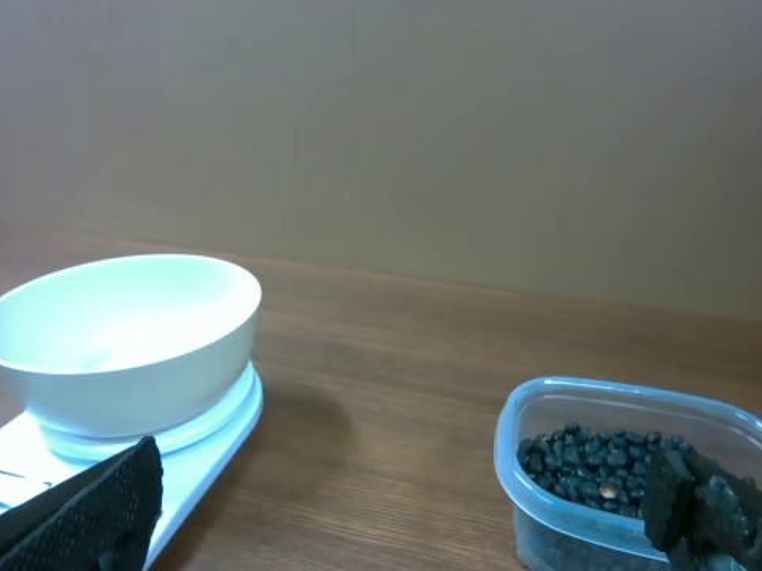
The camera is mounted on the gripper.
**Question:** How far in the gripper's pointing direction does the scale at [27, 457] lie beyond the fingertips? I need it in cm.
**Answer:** 16.8 cm

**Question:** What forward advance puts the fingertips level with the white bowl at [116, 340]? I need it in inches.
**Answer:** 10.5 in

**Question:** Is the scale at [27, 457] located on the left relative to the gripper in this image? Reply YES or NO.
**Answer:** YES

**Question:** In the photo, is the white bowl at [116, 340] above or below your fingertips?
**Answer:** above

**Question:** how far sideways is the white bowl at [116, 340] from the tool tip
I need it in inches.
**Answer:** 9.0 in left

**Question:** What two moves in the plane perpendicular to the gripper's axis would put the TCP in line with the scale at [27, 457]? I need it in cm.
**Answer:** 23.8 cm left, 15.6 cm down

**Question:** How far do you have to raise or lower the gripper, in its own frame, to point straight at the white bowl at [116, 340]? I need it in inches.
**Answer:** 5.2 in down

